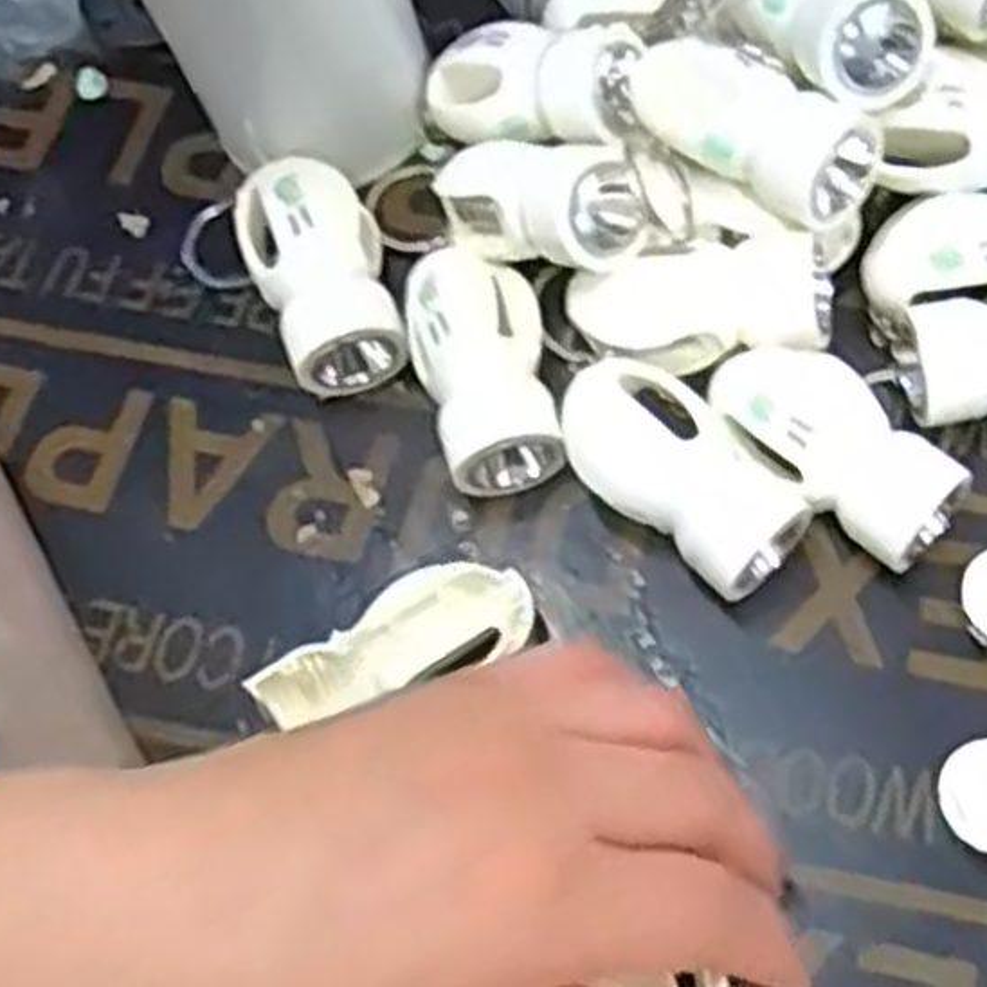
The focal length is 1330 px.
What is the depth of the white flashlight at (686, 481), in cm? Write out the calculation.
Opposite edges: (571, 379), (783, 561)
Actual span: about 6.9 cm
Span in pixels = sqrt((783 - 571)^2 + (561 - 379)^2) = 279 px
Depth = focal length * actual span / span in pixels = 1330 * 6.9 / 279 = 32.9 cm
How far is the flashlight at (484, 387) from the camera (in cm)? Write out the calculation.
Opposite edges: (456, 247), (501, 498)
Actual span: about 6.6 cm
Span in pixels = sqrt((501 - 456)^2 + (498 - 247)^2) = 255 px
Depth = focal length * actual span / span in pixels = 1330 * 6.6 / 255 = 34.4 cm
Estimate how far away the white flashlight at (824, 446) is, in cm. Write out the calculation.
Opposite edges: (737, 354), (943, 535)
Actual span: about 6.7 cm
Span in pixels = sqrt((943 - 737)^2 + (535 - 354)^2) = 274 px
Depth = focal length * actual span / span in pixels = 1330 * 6.7 / 274 = 32.5 cm
